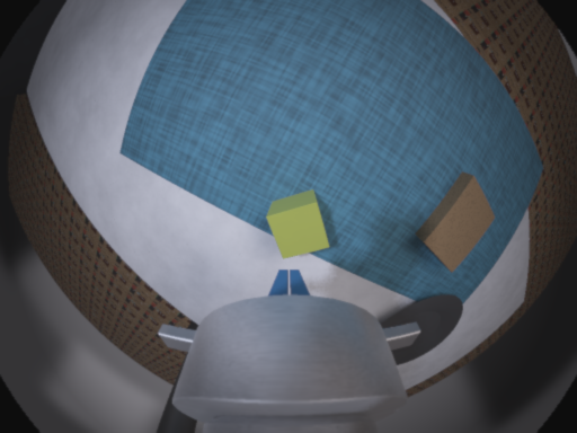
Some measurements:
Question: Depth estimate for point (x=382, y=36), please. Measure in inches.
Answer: 5.6 inches

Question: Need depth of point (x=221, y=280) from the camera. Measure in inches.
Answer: 10.4 inches

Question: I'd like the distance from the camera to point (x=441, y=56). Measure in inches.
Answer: 5.5 inches

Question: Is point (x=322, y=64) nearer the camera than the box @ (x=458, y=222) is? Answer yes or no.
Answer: yes

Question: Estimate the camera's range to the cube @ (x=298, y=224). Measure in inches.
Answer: 7.0 inches

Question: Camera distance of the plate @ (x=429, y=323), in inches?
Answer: 11.2 inches

